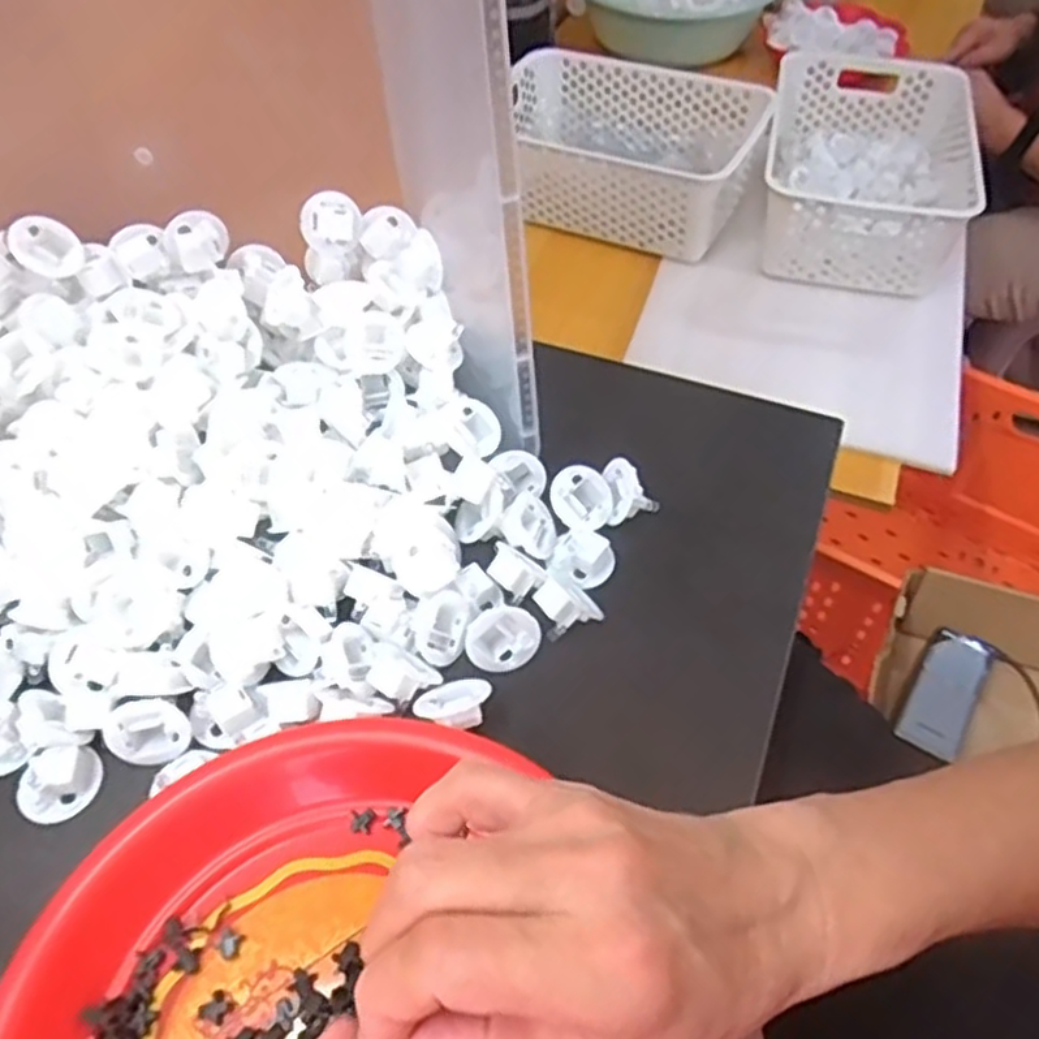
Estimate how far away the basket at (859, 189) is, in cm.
98.1
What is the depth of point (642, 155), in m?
0.955
